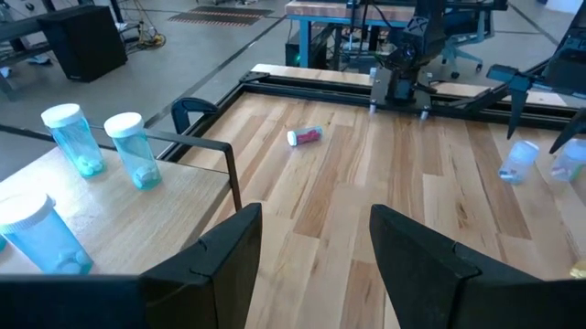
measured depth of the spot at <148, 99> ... 248.7 cm.
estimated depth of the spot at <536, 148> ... 43.4 cm.
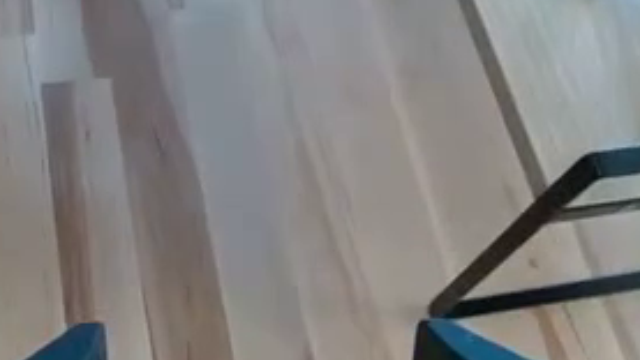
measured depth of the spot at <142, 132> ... 45.3 cm.
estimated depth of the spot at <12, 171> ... 42.2 cm.
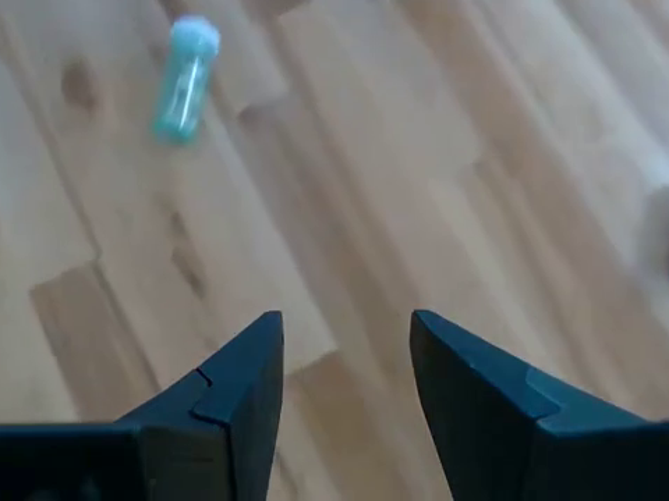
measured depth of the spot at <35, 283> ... 23.0 cm.
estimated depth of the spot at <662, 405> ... 24.8 cm.
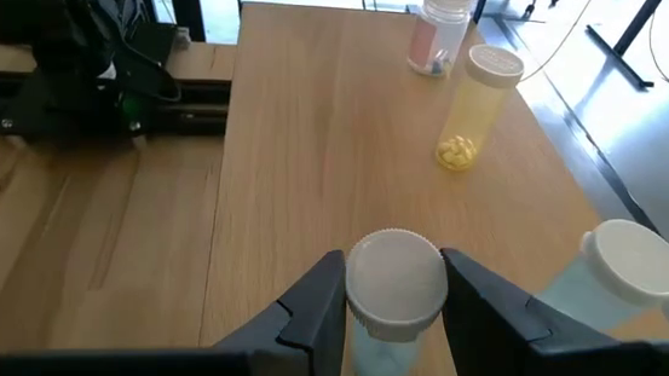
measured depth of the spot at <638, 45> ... 255.5 cm.
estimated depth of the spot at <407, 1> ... 265.6 cm.
